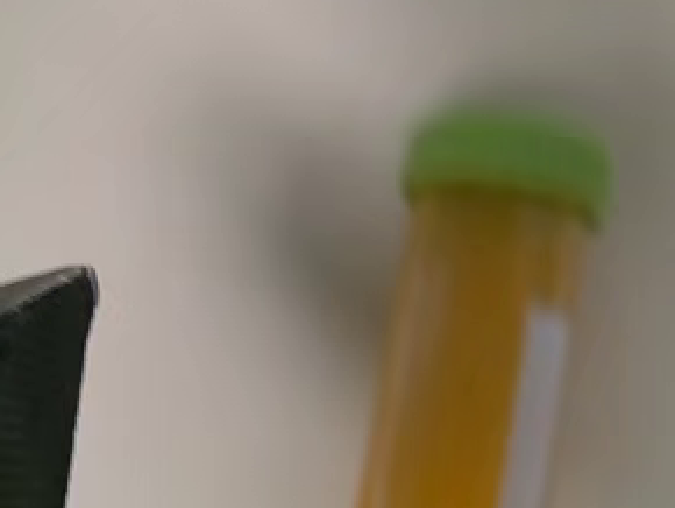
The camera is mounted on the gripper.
> What's the range from the camera to the spot at pixel x=487, y=392?
Seen from the camera, the spot at pixel x=487, y=392 lies at a depth of 0.139 m.
> Quick one: depth of the spot at pixel x=610, y=168?
The depth of the spot at pixel x=610, y=168 is 0.160 m.
> depth from camera for the spot at pixel x=573, y=262
In camera coordinates, the spot at pixel x=573, y=262 has a depth of 0.145 m.
> What's the camera's distance to the spot at pixel x=289, y=194?
The spot at pixel x=289, y=194 has a depth from the camera of 0.170 m.
> What's the depth to the spot at pixel x=310, y=348?
From the lens, the spot at pixel x=310, y=348 is about 0.164 m away.
> Range to the spot at pixel x=243, y=374?
The spot at pixel x=243, y=374 has a depth from the camera of 0.164 m.
